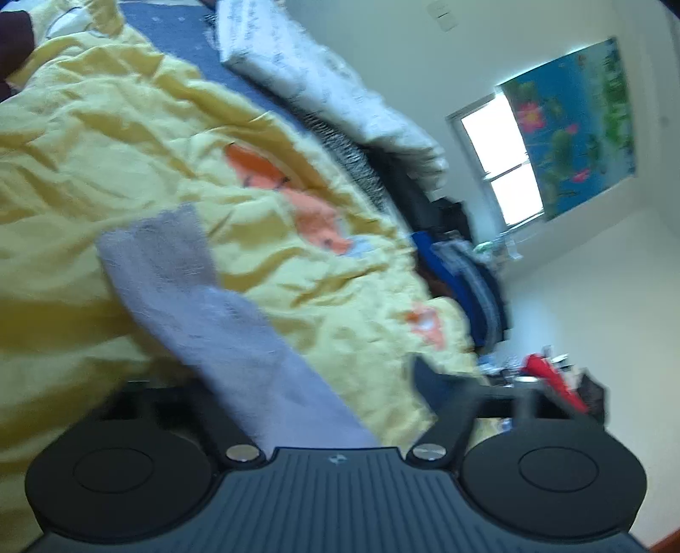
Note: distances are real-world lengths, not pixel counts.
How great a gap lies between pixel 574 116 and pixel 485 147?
758mm

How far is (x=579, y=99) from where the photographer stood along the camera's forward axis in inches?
54.51

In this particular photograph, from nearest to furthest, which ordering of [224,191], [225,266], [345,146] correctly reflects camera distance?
[225,266]
[224,191]
[345,146]

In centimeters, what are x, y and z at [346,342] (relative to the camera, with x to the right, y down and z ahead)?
(0.7, 4.5, 23.8)

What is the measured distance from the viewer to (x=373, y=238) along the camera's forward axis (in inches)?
17.84

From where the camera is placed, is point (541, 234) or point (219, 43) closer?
point (219, 43)

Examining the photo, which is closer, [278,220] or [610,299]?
[278,220]

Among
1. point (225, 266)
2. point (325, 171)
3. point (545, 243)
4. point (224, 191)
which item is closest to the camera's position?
point (225, 266)

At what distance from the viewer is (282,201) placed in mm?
267

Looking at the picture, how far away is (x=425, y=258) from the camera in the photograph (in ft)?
2.10

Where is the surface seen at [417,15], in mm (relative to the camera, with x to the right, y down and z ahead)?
(425, -1405, 1189)

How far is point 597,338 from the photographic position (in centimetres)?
180.1

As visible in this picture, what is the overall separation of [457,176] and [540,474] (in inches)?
83.49

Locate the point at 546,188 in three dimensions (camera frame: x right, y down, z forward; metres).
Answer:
(1.539, -0.691, 1.888)

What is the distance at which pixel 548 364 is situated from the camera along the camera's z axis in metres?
1.57

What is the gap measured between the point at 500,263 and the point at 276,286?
2.08m

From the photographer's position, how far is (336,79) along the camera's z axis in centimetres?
66.4

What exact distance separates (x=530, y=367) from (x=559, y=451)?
75.62 inches

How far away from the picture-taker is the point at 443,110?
158.4 centimetres

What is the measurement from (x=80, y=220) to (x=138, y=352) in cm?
6.5

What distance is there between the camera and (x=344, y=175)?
0.59m

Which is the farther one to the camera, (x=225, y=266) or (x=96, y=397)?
(x=225, y=266)

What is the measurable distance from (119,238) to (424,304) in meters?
0.41
